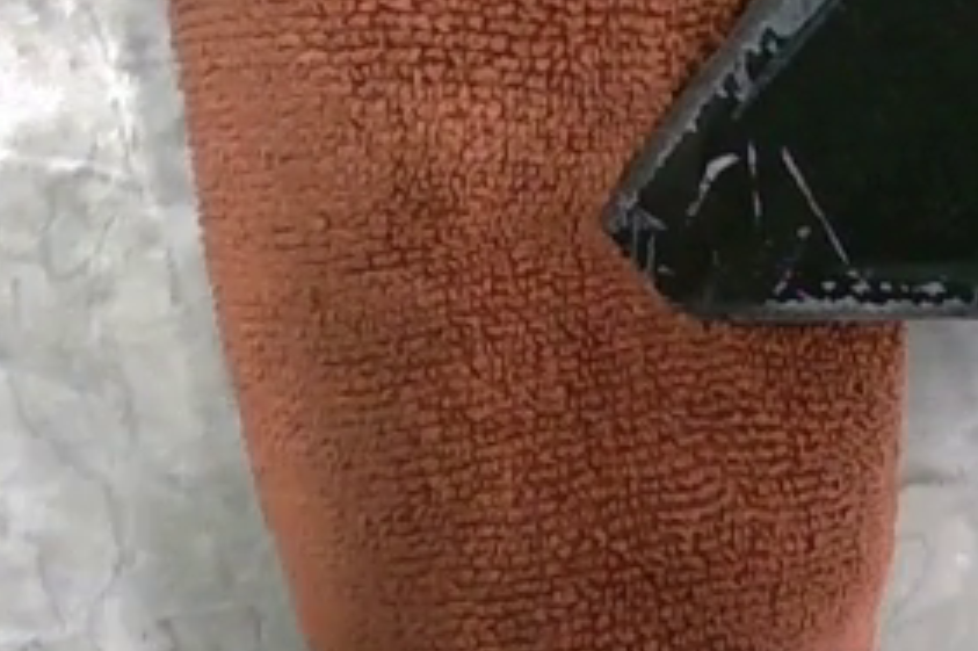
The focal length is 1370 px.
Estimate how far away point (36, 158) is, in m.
0.139
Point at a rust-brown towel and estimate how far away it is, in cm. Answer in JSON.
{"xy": [582, 523], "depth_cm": 11.8}
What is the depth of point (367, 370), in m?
0.116
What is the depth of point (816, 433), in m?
0.123
